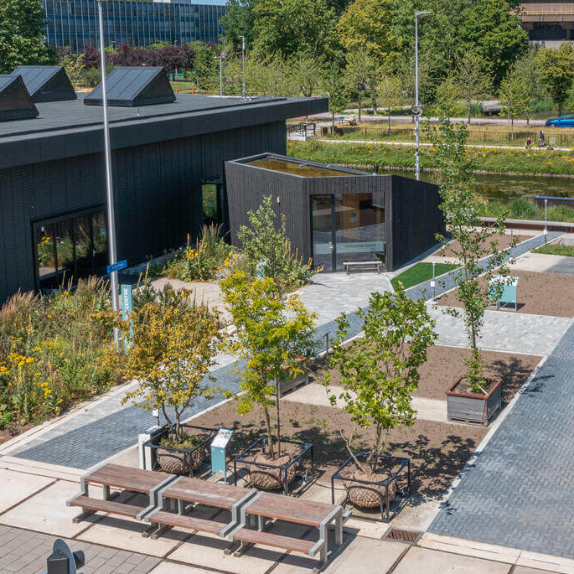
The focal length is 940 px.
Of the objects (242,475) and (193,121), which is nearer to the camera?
(242,475)

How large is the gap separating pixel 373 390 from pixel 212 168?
2074 cm

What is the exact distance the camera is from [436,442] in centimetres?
1590

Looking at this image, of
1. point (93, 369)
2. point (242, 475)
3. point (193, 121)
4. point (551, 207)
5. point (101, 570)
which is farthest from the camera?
point (551, 207)

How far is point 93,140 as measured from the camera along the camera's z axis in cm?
2552

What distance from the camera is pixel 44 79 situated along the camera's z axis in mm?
35245

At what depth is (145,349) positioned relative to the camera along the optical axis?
47.0ft

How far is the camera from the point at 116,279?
21.0m

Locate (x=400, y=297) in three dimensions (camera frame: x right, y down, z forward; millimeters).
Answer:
(1669, 160, 13844)

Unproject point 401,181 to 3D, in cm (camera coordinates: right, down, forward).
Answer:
(343, -315, 2830)

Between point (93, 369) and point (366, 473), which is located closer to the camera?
point (366, 473)

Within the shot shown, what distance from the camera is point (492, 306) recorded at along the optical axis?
24775 millimetres

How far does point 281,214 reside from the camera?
28.4 m

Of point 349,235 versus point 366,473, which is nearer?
point 366,473

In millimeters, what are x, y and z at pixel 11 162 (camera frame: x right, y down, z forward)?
(-6690, -3030, 22859)

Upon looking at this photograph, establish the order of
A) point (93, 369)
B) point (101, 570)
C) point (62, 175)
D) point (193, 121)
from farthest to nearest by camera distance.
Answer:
1. point (193, 121)
2. point (62, 175)
3. point (93, 369)
4. point (101, 570)

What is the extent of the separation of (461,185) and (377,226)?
35.5 feet

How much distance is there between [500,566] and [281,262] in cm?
1475

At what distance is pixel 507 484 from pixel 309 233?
14808mm

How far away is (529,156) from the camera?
5790cm

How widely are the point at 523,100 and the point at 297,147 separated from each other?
17254mm

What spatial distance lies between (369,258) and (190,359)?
14620 millimetres

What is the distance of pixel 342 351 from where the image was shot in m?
13.5
